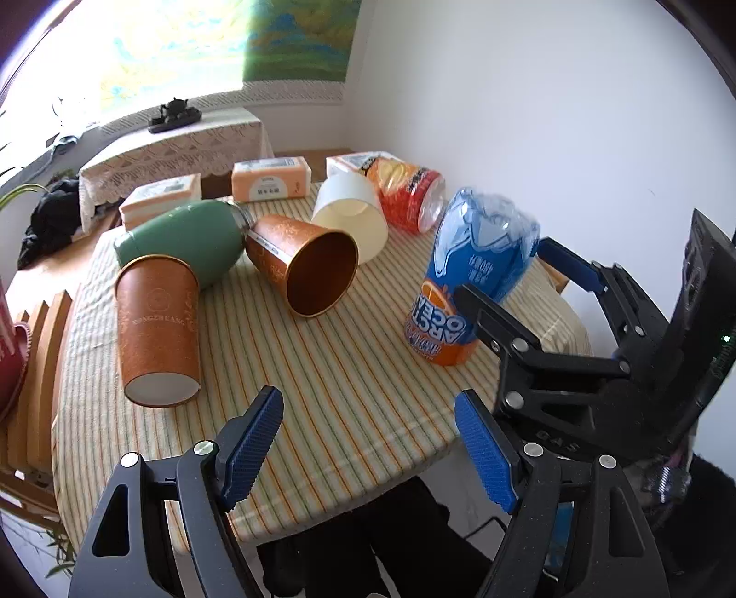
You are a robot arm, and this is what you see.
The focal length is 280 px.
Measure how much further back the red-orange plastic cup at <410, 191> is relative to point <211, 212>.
~3.9 in

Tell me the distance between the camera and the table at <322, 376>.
~7.7 in

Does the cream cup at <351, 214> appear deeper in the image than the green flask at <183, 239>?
yes

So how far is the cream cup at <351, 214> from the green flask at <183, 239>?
~5.7 in

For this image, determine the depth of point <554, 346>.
~9.9 in

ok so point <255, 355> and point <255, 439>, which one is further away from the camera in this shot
point <255, 355>

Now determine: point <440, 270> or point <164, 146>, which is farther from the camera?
point <164, 146>

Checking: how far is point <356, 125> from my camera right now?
~59.2 in

